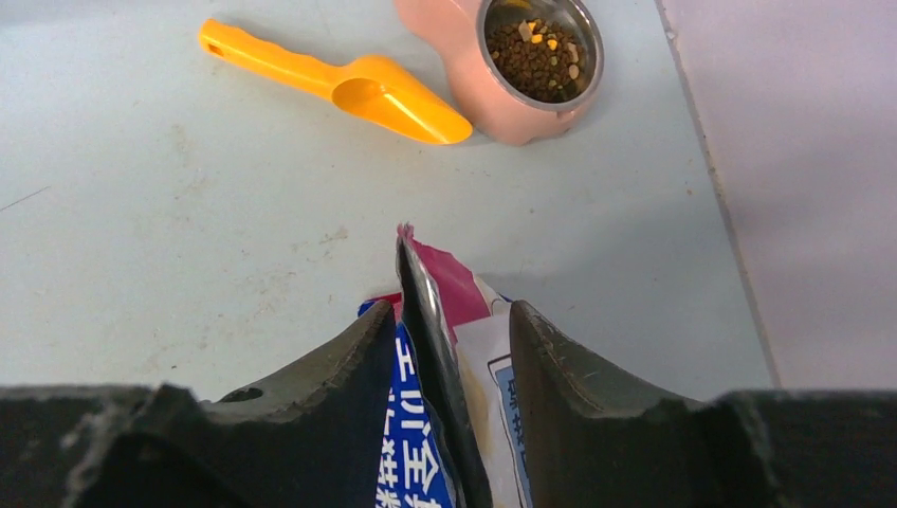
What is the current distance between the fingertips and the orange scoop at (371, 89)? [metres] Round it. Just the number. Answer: 0.28
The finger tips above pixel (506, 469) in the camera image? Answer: yes
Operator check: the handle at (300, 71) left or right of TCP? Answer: left
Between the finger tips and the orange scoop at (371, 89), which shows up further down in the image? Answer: the finger tips
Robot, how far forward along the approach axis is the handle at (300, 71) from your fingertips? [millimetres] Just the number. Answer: 263
